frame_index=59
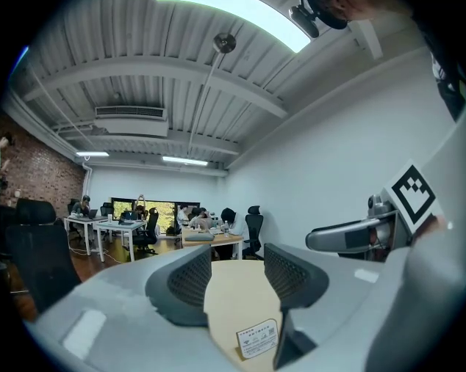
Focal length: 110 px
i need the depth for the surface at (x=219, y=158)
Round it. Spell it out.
three hundred eighty-three centimetres
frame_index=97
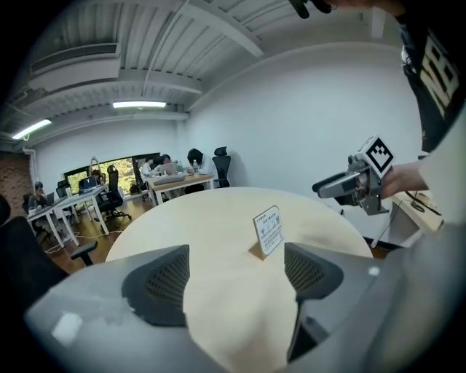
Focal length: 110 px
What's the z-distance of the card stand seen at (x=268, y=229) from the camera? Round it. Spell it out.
twenty-six centimetres
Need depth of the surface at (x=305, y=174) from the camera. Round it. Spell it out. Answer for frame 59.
one hundred thirty-seven centimetres
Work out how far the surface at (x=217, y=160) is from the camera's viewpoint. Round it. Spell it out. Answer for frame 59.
four hundred one centimetres
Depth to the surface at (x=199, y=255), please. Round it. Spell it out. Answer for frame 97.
twenty-seven centimetres
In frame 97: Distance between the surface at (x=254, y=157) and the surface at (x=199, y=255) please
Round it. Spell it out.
one hundred seventy-one centimetres
